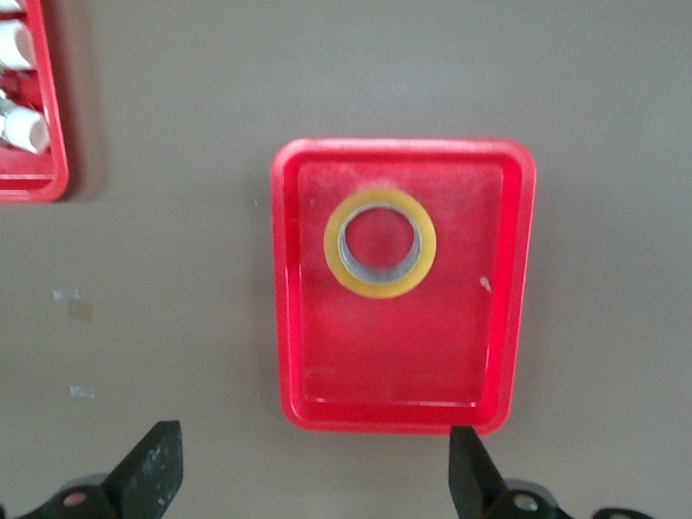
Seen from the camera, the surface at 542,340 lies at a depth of 20.5 inches.
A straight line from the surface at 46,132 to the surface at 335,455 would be 19.5 inches long.
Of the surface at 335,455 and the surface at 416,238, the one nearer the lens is the surface at 416,238.
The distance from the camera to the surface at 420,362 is 21.1 inches.
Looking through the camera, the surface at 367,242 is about 19.9 inches away.
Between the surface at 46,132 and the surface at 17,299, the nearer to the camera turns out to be the surface at 46,132.
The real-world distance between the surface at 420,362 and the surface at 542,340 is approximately 5.6 inches.
